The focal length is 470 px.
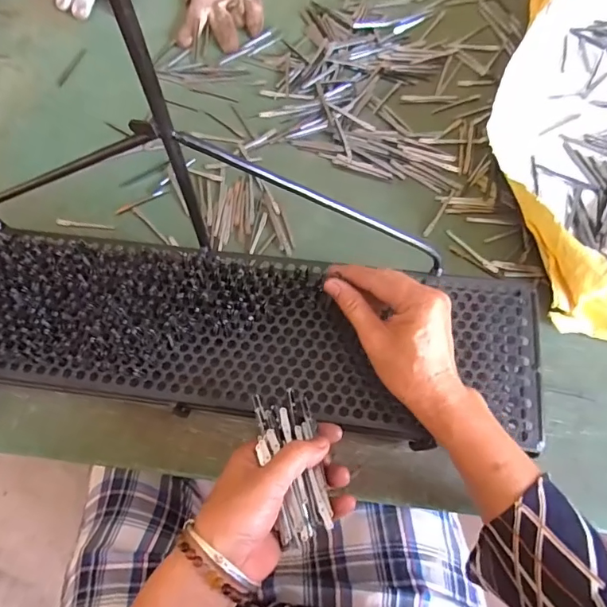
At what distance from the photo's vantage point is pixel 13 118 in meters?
0.560

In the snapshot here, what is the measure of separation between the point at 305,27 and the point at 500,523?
61.4cm

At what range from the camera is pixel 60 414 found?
17.38 inches

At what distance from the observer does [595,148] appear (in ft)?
1.860

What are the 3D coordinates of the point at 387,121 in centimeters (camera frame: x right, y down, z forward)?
(10.0, -22.2, 57.3)

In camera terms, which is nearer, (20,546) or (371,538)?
(371,538)

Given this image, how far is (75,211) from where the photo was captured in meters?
0.517

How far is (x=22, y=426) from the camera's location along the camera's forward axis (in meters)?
0.438

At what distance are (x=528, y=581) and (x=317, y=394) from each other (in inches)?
7.21

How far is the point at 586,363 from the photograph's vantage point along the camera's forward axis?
18.82 inches

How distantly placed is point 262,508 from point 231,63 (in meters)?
0.544

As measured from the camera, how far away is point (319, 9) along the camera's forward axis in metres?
0.636

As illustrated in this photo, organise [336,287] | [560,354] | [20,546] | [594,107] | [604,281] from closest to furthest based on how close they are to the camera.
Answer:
1. [336,287]
2. [604,281]
3. [560,354]
4. [594,107]
5. [20,546]

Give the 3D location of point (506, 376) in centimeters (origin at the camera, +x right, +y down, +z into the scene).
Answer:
(16.8, 6.1, 40.2)

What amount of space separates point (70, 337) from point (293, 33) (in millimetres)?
489

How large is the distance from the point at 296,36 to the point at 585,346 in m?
0.507

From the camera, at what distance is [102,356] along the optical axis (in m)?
0.390

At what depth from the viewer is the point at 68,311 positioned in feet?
1.302

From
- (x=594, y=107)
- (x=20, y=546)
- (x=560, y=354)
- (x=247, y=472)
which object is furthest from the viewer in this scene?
(x=20, y=546)

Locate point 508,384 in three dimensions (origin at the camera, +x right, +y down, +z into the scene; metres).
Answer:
(0.169, 0.067, 0.399)

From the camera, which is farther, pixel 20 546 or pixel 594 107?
pixel 20 546

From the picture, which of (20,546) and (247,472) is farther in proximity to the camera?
(20,546)

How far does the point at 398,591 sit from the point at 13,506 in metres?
0.923
